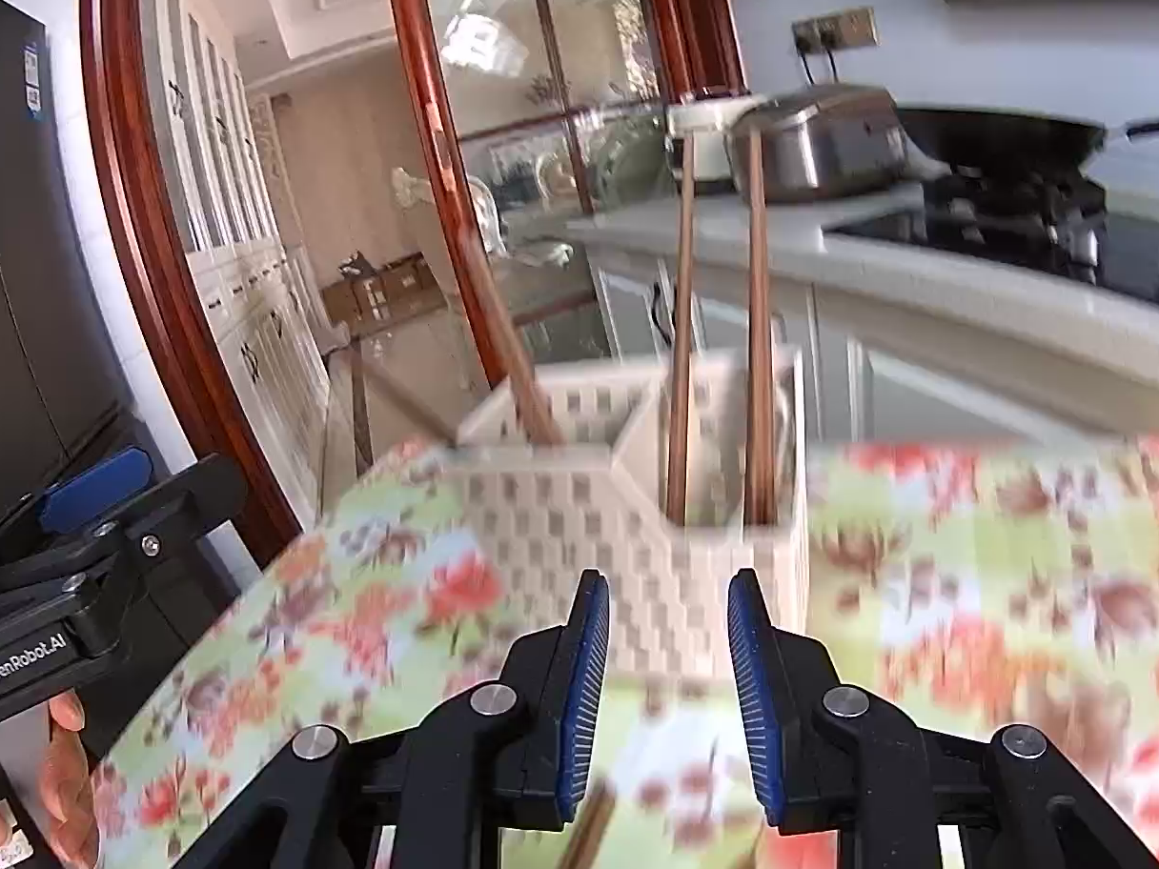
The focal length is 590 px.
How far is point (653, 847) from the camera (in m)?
0.212
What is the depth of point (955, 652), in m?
0.267
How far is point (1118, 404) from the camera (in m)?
0.386
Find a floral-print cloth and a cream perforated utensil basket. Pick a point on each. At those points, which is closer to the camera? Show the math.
Floral-print cloth: at (1102, 597), depth ≈ 26.2 cm
Cream perforated utensil basket: at (552, 511), depth ≈ 23.6 cm
Depths: 23.6 < 26.2
Answer: cream perforated utensil basket
